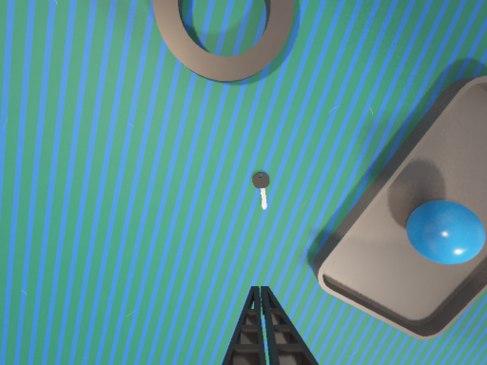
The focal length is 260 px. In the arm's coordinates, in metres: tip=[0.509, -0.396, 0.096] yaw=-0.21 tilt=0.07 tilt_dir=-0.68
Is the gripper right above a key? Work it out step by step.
Key: pixel (262, 185)
Spot straight below the gripper: (240, 191)
Error right in the image: about 0.024 m
Error up in the image: about 0.006 m
Image right, in the arm's axes = (cos(yaw), sin(yaw)) = (cos(-0.21), sin(-0.21)) = (0.978, -0.208)
Image up, in the arm's axes = (-sin(yaw), cos(yaw)) = (0.208, 0.978)
Move = error right * image right + error up * image up = 0.024 * (0.978, -0.208) + 0.006 * (0.208, 0.978) = (0.025, 0.001) m
New position = tip + move = (0.509, -0.396) + (0.025, 0.001) = (0.534, -0.395) m
Distance to move = sqrt(0.025^2 + 0.001^2) = 0.025 m
Lined up (within 0.02 m)? 0.025 >= 0.02, so no
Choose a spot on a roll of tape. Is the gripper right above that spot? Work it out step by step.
Roll of tape: pixel (224, 64)
Spot straight below the gripper: (240, 191)
Error right in the image: about -0.013 m
Error up in the image: about 0.125 m
Image right, in the arm's axes = (cos(yaw), sin(yaw)) = (cos(-0.21), sin(-0.21)) = (0.978, -0.208)
Image up, in the arm's axes = (-sin(yaw), cos(yaw)) = (0.208, 0.978)
Move = error right * image right + error up * image up = -0.013 * (0.978, -0.208) + 0.125 * (0.208, 0.978) = (0.013, 0.125) m
New position = tip + move = (0.509, -0.396) + (0.013, 0.125) = (0.522, -0.271) m
Distance to move = sqrt(0.013^2 + 0.125^2) = 0.126 m
Lined up (within 0.02 m)? 0.126 >= 0.02, so no
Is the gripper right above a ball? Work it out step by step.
Ball: pixel (445, 232)
Spot straight below the gripper: (240, 191)
Error right in the image: about 0.194 m
Error up in the image: about -0.027 m
Image right, in the arm's axes = (cos(yaw), sin(yaw)) = (cos(-0.21), sin(-0.21)) = (0.978, -0.208)
Image up, in the arm's axes = (-sin(yaw), cos(yaw)) = (0.208, 0.978)
Move = error right * image right + error up * image up = 0.194 * (0.978, -0.208) + (-0.027) * (0.208, 0.978) = (0.184, -0.067) m
New position = tip + move = (0.509, -0.396) + (0.184, -0.067) = (0.693, -0.463) m
Distance to move = sqrt(0.184^2 + (-0.067)^2) = 0.196 m
Lined up (within 0.02 m)? 0.196 >= 0.02, so no
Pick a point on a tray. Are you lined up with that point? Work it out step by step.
Tray: pixel (381, 241)
Spot straight below the gripper: (240, 191)
Error right in the image: about 0.171 m
Error up in the image: about -0.068 m
Image right, in the arm's axes = (cos(yaw), sin(yaw)) = (cos(-0.21), sin(-0.21)) = (0.978, -0.208)
Image up, in the arm's axes = (-sin(yaw), cos(yaw)) = (0.208, 0.978)
Move = error right * image right + error up * image up = 0.171 * (0.978, -0.208) + (-0.068) * (0.208, 0.978) = (0.153, -0.102) m
New position = tip + move = (0.509, -0.396) + (0.153, -0.102) = (0.662, -0.498) m
Distance to move = sqrt(0.153^2 + (-0.102)^2) = 0.184 m
Lined up (within 0.02 m)? 0.184 >= 0.02, so no
